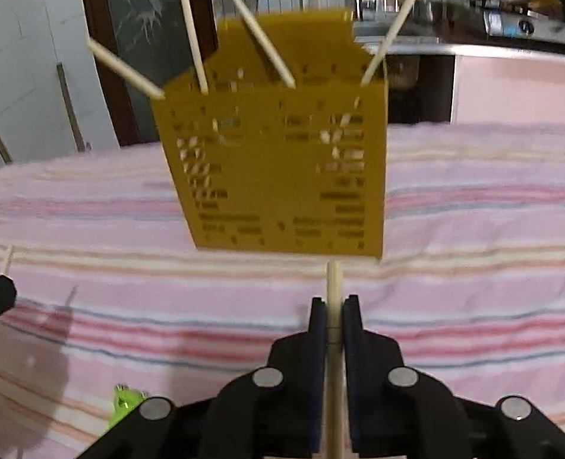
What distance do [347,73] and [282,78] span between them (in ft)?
0.161

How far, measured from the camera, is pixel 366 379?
3.06 inches

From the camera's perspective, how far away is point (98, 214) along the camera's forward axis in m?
0.350

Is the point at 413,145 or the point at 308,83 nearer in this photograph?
the point at 308,83

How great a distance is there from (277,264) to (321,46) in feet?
0.540

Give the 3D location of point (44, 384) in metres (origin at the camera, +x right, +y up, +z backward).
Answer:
(-0.172, -0.110, -0.202)

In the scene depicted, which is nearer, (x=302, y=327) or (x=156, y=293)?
(x=302, y=327)

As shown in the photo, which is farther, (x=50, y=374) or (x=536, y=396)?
(x=50, y=374)

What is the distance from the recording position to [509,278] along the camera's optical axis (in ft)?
0.702

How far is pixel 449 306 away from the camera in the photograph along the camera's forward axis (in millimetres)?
209

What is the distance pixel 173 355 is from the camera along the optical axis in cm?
21.6

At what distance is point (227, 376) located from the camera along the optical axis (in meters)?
0.200

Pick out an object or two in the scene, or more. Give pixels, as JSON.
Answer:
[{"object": "green frog-headed utensil", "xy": [126, 401]}]

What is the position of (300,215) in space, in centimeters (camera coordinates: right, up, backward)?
(1.3, 1.0, -25.1)

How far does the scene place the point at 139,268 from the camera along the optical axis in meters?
0.282

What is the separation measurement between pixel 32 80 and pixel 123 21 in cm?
50.7

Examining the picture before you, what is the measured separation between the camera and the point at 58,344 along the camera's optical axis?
22.9 centimetres

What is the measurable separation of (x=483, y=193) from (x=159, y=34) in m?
1.565
